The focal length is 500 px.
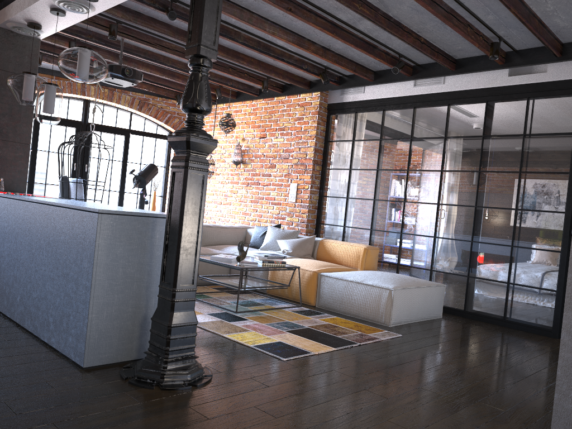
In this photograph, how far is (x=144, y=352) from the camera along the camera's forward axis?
2.63 m

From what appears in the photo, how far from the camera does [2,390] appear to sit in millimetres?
2223

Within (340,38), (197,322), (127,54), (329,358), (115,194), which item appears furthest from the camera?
(115,194)

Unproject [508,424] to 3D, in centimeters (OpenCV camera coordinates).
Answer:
(109, 101, 242)

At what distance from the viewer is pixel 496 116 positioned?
518 cm

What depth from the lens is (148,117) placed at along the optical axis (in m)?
8.39

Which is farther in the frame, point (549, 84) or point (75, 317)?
point (549, 84)

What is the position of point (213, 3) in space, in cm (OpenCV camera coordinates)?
(-38, -112, 259)

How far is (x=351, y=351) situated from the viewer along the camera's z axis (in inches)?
137

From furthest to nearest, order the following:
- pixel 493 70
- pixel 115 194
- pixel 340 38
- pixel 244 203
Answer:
1. pixel 115 194
2. pixel 244 203
3. pixel 493 70
4. pixel 340 38

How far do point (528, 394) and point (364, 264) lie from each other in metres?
2.75

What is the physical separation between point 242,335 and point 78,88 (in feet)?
19.3

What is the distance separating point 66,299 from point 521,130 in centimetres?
444

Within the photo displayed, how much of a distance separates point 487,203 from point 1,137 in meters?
4.95

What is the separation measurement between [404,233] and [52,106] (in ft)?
12.8

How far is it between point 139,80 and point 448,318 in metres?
4.21

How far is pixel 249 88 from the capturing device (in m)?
7.28

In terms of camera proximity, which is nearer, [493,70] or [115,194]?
[493,70]

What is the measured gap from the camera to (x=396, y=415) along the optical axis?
2.40 m

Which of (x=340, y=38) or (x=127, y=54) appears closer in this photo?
(x=340, y=38)

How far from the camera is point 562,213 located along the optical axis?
469 centimetres

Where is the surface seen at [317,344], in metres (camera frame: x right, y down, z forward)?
(0.22, 0.90, 3.53)

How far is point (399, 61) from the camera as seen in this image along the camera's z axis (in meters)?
5.28
